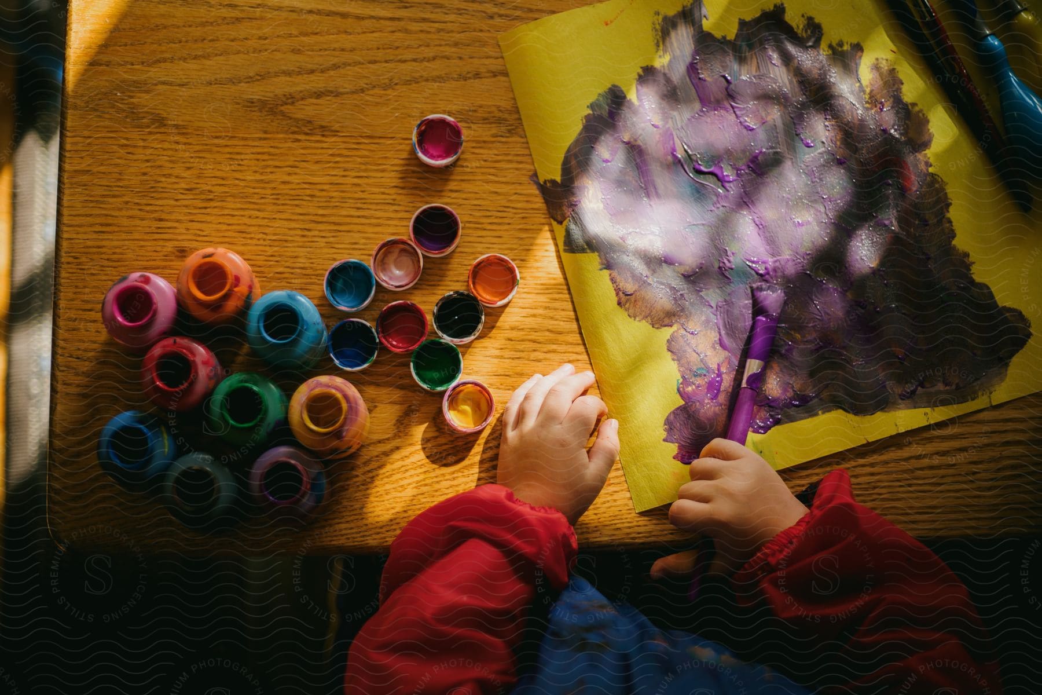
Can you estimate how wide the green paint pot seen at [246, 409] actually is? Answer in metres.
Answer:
About 0.046m, judging by the image.
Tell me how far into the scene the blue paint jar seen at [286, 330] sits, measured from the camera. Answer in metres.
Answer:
Roughly 0.418m.
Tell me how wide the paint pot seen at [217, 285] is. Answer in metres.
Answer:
Best guess: 0.047m.
